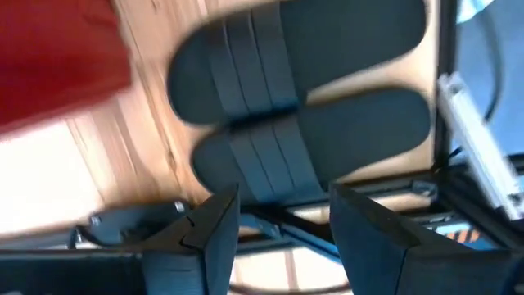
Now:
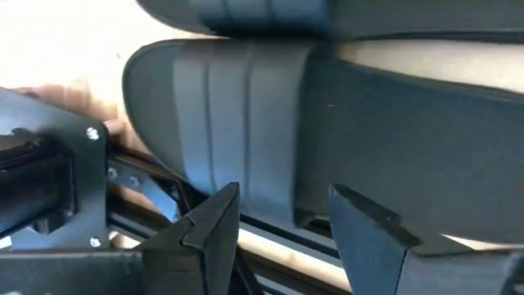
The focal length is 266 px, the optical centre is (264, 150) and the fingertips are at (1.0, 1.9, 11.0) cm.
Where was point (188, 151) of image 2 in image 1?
[255, 187]
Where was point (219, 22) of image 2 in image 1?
[245, 116]
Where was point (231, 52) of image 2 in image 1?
[259, 128]
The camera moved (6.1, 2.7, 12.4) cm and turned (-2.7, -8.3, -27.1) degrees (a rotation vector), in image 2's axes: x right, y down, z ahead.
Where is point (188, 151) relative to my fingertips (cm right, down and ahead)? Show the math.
In image 1: (255, 187)
Lens distortion: small
Corrected for the turn = (255, 187) rotated by (2.7, 8.3, 27.1) degrees = (279, 176)
Parallax in x = 279 − 188 = 91 px
Pixels from centre = 279 − 264 = 15 px
Depth = (focal length × move right − pixels from centre × move ahead) / parallax = (266 × 6.1 − 15 × 12.4) / 91 = (1622.6 − 186) / 91 = 1436.6 / 91 = 15.8 cm
Right of the camera = (x − centre x) × depth / focal length = (188 − 264) × 15.8 / 266 = -4.5 cm
Down from the camera = (y − centre y) × depth / focal length = (151 − 150) × 15.8 / 266 = 0.1 cm
From the fingertips = (right, down, depth) − fingertips = (-4.5, 0.1, 15.8) − (1.0, 1.9, 11.0) = (-5.5, -1.8, 4.8) cm
Between the fingers? no
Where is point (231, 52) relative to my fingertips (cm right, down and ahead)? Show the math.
In image 1: (259, 128)
Lens distortion: small
Corrected for the turn = (259, 128) rotated by (2.7, 8.3, 27.1) degrees = (310, 125)
Parallax in x = 310 − 231 = 79 px
Pixels from centre = 310 − 264 = 46 px
Depth = (focal length × move right − pixels from centre × move ahead) / parallax = (266 × 6.1 − 46 × 12.4) / 79 = (1622.6 − 570.4) / 79 = 1052.2 / 79 = 13.3 cm
Right of the camera = (x − centre x) × depth / focal length = (231 − 264) × 13.3 / 266 = -1.7 cm
Down from the camera = (y − centre y) × depth / focal length = (52 − 150) × 13.3 / 266 = -4.9 cm
From the fingertips = (right, down, depth) − fingertips = (-1.7, -4.9, 13.3) − (1.0, 1.9, 11.0) = (-2.7, -6.8, 2.3) cm
Between the fingers? no
